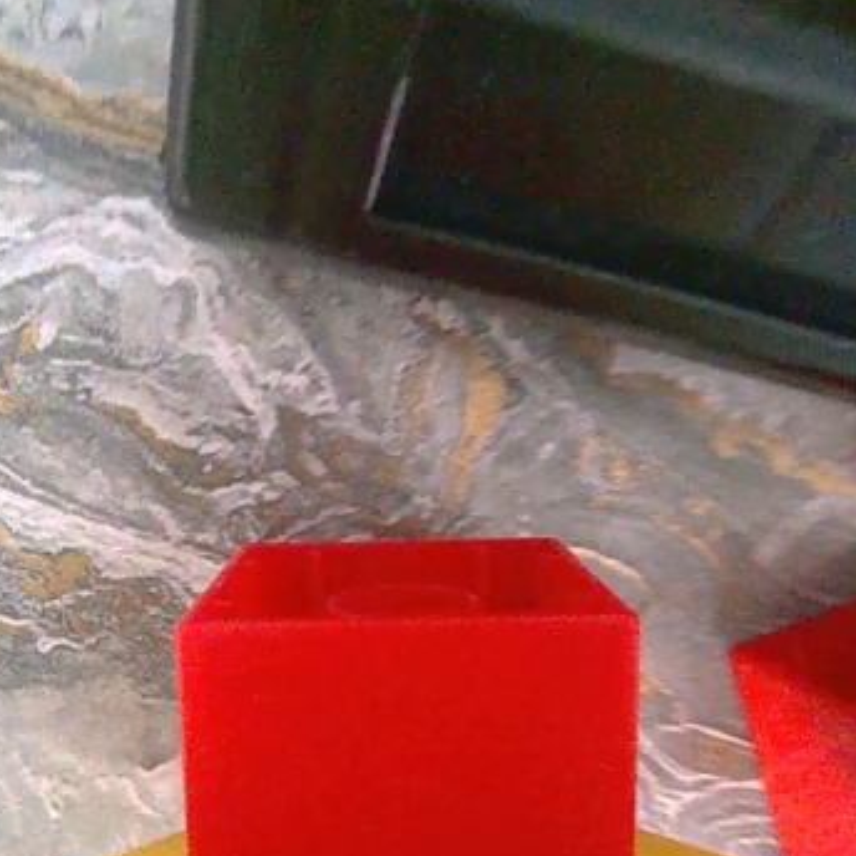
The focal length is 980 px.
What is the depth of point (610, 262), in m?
0.08
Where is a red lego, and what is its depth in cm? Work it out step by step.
Position in the image: (411, 712)
Edges: (190, 826), (633, 826)
Size in the image = 633 - 190 = 443 px
True size ≈ 3.0 cm
Depth = focal length * true size / size in the image = 980 * 3.0 / 443 = 6.6 cm
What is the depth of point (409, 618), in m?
0.06
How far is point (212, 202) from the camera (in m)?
0.07
